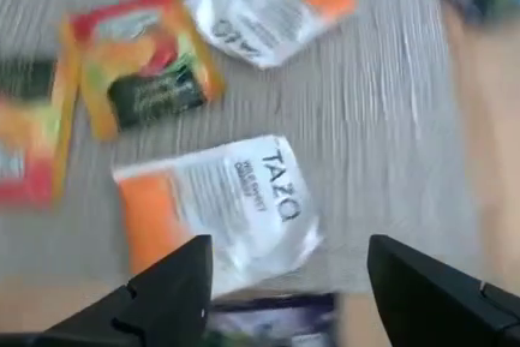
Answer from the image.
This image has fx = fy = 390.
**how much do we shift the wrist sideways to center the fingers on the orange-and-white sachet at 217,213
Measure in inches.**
1.2 inches left.

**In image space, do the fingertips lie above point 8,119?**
No.

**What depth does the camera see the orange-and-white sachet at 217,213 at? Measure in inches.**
About 6.8 inches.

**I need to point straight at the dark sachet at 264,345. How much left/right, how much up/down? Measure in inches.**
0.3 inches left, 2.4 inches down.

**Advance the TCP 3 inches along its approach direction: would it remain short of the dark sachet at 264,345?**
No.

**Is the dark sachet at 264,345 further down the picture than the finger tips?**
Yes.

